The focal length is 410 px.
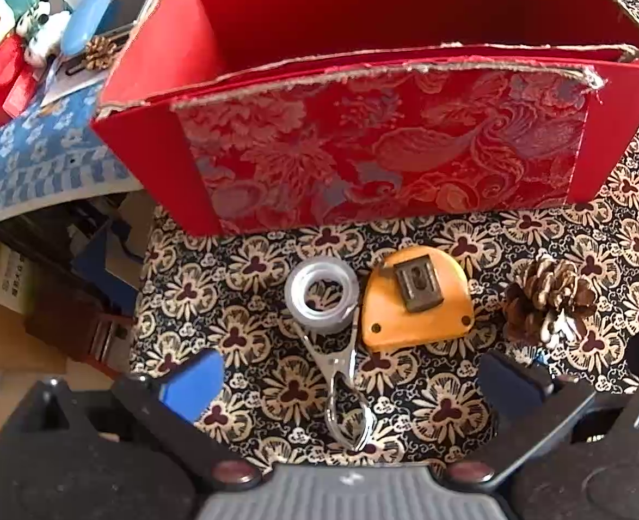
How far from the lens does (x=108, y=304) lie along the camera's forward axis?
0.97 metres

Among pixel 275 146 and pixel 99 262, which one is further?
pixel 99 262

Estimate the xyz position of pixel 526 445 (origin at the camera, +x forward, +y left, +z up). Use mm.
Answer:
(63, -38, -35)

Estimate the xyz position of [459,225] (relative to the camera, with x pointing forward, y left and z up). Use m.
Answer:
(0.245, -0.088, 0.022)

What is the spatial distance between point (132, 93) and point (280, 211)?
0.370 feet

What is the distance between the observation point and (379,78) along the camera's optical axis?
149 millimetres

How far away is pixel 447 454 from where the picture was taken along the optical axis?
193 mm

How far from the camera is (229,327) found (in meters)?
0.25

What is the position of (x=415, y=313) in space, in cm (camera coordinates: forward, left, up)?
(21.1, -5.1, -2.9)

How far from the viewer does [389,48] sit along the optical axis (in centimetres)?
31.4

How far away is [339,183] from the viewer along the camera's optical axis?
21.7 cm

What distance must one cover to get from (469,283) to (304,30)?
240 millimetres

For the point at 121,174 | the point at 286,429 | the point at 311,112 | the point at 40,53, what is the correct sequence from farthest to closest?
the point at 40,53
the point at 121,174
the point at 286,429
the point at 311,112

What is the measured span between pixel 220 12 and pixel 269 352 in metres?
0.26

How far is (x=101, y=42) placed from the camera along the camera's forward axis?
1.344 ft

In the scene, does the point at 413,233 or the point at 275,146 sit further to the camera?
the point at 413,233

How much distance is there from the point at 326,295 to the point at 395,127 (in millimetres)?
111

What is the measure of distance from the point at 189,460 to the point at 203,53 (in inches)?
11.91

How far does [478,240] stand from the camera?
237 millimetres

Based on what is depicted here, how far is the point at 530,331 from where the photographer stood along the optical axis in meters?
0.18

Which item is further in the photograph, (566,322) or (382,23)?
(382,23)

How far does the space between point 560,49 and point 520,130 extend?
47mm

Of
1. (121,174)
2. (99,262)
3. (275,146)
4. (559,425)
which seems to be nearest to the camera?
(559,425)
